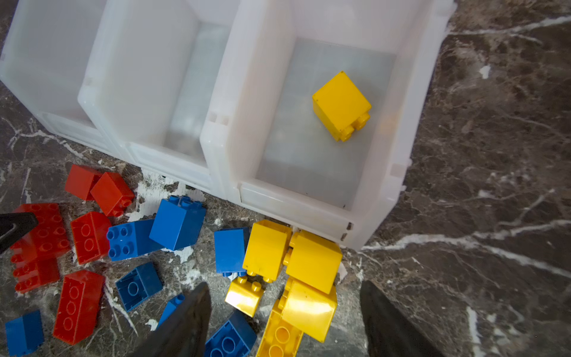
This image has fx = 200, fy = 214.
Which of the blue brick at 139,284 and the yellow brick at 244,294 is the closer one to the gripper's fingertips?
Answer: The yellow brick.
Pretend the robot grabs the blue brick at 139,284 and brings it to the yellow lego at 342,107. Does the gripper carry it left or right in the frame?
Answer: Right.
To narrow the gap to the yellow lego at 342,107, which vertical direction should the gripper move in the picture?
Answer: Up.
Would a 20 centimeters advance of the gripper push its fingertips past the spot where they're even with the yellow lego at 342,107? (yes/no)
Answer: Yes.
